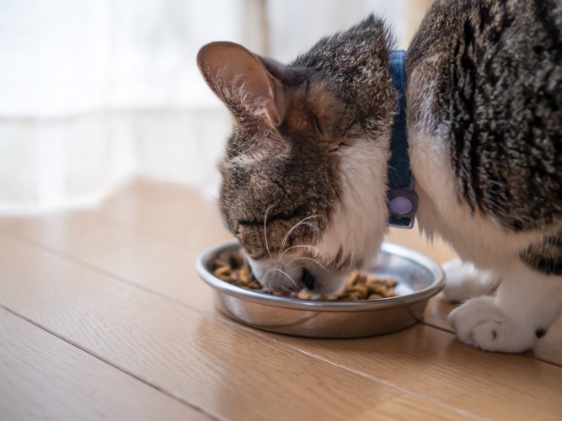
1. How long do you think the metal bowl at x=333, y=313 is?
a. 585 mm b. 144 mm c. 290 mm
b. 144 mm
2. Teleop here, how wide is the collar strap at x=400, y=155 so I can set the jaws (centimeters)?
1.1 cm
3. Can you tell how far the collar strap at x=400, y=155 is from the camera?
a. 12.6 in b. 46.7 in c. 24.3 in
c. 24.3 in
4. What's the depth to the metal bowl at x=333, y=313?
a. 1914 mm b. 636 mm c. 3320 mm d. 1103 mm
b. 636 mm
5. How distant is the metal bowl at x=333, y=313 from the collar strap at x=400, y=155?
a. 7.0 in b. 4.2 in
b. 4.2 in
